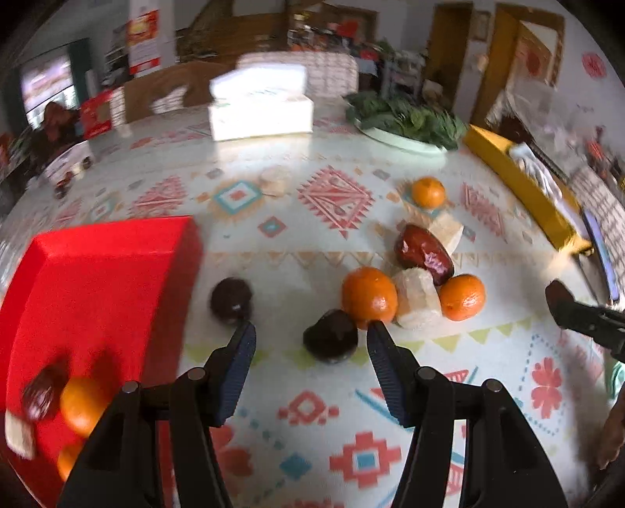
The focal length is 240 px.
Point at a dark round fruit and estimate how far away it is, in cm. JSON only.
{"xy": [231, 297], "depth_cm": 11.8}
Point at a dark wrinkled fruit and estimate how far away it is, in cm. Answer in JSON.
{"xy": [417, 247], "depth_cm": 14.1}
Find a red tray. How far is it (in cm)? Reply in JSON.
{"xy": [111, 274], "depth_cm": 14.0}
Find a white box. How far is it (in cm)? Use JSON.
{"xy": [239, 118], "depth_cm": 25.8}
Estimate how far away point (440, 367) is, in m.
0.117
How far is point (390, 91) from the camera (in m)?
2.732
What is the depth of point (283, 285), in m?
0.149
